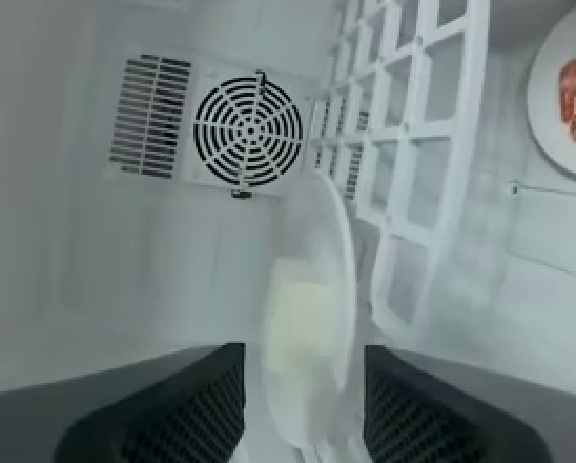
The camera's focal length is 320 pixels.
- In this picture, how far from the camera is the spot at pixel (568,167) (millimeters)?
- about 201 mm
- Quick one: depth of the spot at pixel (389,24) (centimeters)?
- about 12.6 cm
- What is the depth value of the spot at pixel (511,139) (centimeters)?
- about 26.9 cm
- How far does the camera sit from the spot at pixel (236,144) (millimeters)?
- about 219 mm
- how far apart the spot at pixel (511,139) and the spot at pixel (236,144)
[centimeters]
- about 26.7 cm
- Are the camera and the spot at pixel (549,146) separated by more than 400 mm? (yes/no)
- no
